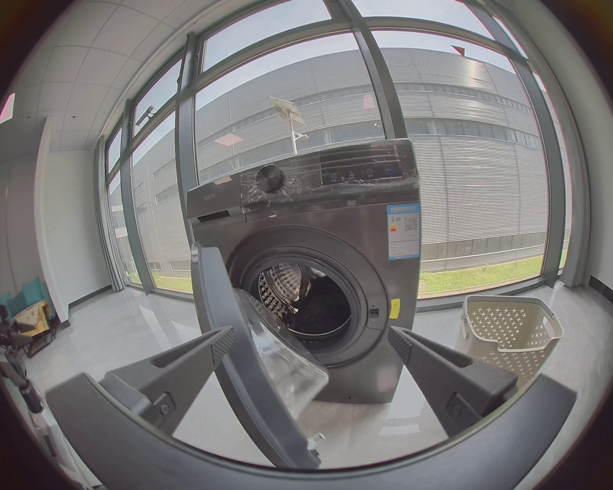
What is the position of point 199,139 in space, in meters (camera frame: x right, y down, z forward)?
(-0.886, -0.861, 1.069)

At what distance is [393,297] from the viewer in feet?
1.075

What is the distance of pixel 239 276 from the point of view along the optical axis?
426 mm

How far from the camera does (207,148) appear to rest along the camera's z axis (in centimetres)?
106.8

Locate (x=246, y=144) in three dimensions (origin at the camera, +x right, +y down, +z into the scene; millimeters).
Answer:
(-413, -680, 983)

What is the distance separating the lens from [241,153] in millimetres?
1008

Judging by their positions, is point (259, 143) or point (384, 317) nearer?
point (384, 317)

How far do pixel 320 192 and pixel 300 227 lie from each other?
0.083 metres

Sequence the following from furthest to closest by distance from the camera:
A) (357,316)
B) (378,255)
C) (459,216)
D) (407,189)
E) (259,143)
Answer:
(259,143) → (459,216) → (357,316) → (378,255) → (407,189)

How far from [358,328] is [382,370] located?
185 millimetres

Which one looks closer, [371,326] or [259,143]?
[371,326]

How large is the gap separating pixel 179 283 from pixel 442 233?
2.393 metres

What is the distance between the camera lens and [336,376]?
433 mm

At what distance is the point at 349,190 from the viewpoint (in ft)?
0.956

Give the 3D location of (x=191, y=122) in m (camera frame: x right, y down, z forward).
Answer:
(-0.970, -1.028, 1.006)

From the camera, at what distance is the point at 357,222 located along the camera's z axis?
1.013 ft

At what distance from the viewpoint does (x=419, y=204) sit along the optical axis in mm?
273

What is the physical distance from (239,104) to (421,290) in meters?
1.797

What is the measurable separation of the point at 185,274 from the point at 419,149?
216.3cm

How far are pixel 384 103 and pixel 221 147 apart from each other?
43.57 inches

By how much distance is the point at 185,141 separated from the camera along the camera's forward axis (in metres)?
0.998

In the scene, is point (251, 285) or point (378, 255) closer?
point (378, 255)

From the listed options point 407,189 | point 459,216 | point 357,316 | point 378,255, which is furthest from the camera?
point 459,216
